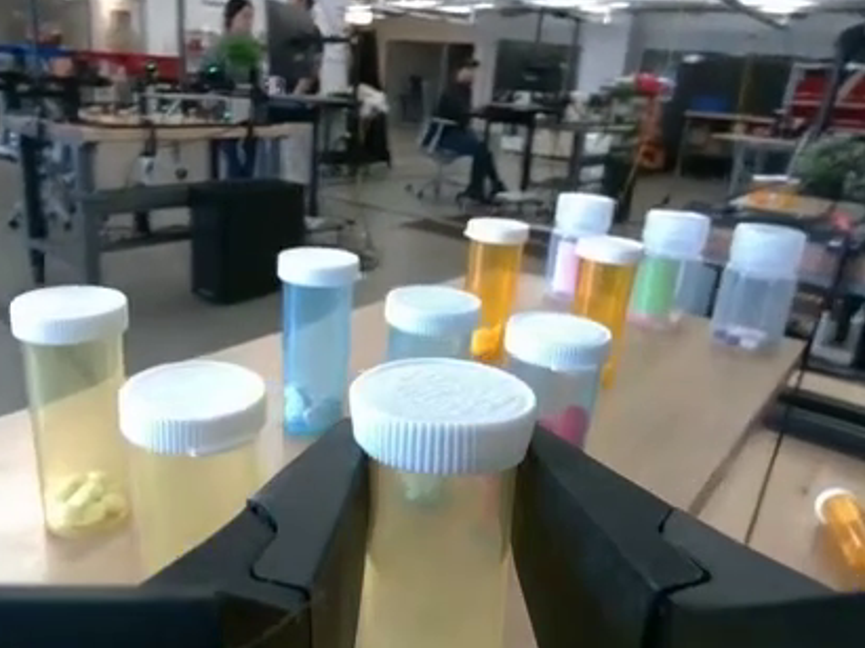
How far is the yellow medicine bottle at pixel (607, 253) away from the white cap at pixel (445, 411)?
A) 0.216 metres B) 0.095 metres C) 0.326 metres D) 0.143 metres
A)

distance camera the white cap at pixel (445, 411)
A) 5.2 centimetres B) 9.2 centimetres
B)

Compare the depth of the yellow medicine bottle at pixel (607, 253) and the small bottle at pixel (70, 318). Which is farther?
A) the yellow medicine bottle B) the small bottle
A)

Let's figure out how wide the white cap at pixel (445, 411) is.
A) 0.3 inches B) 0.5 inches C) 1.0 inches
C)

